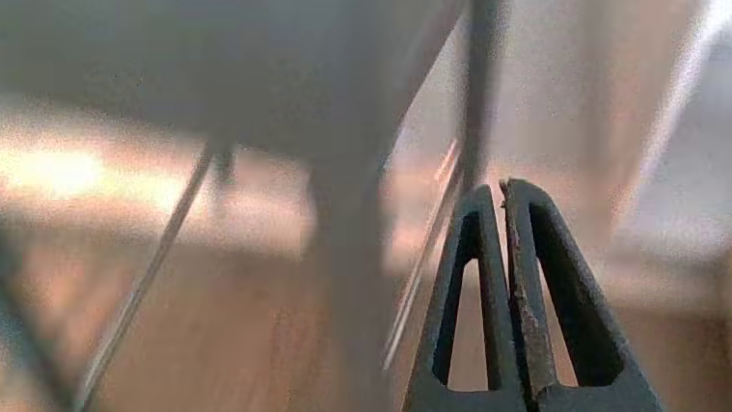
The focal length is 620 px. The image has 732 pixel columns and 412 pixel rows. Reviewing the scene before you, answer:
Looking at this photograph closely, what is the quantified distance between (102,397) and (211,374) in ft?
0.424

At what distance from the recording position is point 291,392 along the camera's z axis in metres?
0.797

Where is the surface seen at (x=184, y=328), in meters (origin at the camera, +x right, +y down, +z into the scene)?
(-0.238, 0.166, 0.870)

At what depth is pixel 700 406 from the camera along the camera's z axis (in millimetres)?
751

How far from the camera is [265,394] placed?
79.8 cm

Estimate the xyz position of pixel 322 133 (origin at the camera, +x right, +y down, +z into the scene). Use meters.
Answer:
(-0.017, -0.031, 0.278)

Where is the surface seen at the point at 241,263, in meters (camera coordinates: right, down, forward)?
(-0.177, 0.086, 0.943)

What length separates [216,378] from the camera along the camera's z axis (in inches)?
32.17

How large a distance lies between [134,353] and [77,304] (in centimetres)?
12.2

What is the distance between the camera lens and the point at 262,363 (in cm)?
82.8

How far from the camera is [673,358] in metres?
0.797

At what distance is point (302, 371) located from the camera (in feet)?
2.675

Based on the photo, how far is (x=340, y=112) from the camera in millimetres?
267

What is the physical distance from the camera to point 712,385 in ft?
2.528
